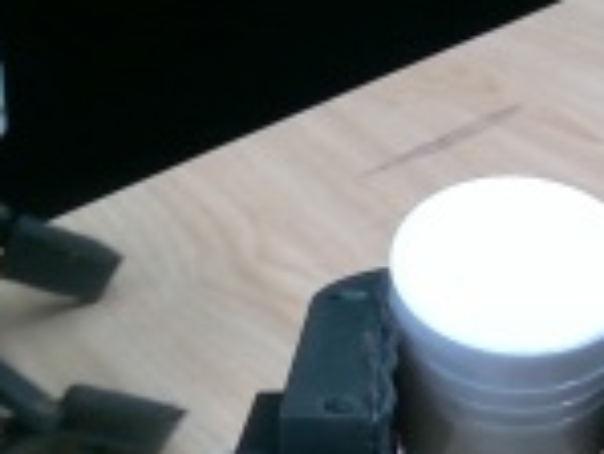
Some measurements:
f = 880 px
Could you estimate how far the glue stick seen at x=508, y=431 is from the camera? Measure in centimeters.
The camera is separated from the glue stick seen at x=508, y=431 by 8 centimetres.

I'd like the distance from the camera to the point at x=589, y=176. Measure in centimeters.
The camera is separated from the point at x=589, y=176 by 37 centimetres.

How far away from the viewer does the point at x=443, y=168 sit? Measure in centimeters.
Measured from the camera, the point at x=443, y=168 is 39 centimetres away.

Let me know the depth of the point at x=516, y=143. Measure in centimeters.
The point at x=516, y=143 appears at a camera distance of 40 centimetres.

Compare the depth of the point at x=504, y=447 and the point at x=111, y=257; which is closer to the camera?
Between the point at x=504, y=447 and the point at x=111, y=257, the one that comes first in depth is the point at x=504, y=447.

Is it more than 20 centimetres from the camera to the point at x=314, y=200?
Yes.

